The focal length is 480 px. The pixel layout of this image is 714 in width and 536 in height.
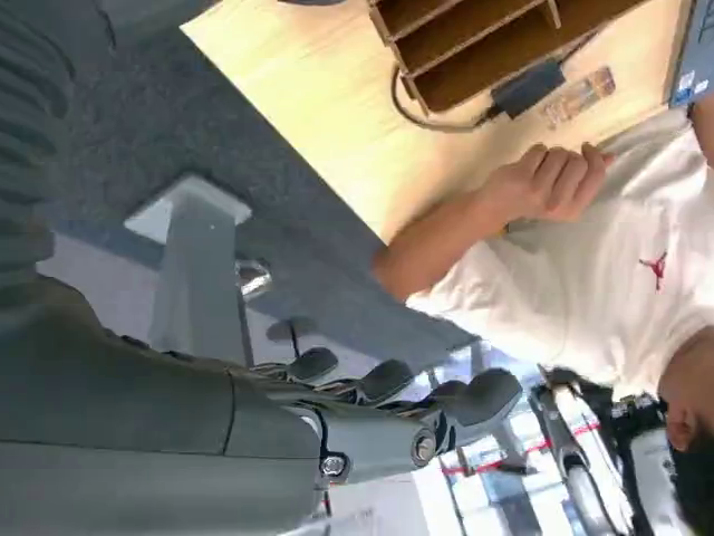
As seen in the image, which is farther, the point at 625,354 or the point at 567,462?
the point at 567,462

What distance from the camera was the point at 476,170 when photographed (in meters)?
0.63

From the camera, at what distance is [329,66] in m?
0.44

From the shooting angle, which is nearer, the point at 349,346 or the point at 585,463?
the point at 585,463

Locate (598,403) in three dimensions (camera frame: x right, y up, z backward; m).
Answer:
(0.908, -0.510, -1.767)

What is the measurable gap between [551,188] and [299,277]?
5.708ft

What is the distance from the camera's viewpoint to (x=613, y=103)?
23.19 inches

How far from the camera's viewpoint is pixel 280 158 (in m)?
1.53

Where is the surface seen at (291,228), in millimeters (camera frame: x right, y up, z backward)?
(-247, 151, -1855)

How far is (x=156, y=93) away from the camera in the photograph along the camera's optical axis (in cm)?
122.9

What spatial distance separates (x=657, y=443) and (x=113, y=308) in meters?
2.07

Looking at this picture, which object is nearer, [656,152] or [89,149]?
[656,152]

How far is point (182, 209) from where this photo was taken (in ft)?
4.99

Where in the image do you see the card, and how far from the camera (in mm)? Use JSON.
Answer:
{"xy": [577, 97], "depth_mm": 561}

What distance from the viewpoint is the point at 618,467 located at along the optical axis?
5.448 feet

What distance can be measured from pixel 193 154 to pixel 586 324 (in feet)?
3.87

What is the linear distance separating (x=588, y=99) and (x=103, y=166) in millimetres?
1287

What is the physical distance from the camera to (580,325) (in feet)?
2.17
